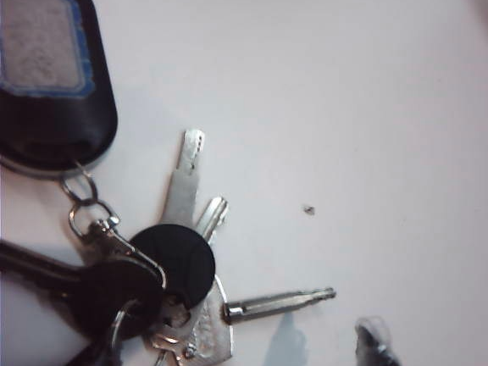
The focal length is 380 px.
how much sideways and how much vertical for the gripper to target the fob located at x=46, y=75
5.3 cm left, 5.3 cm up.

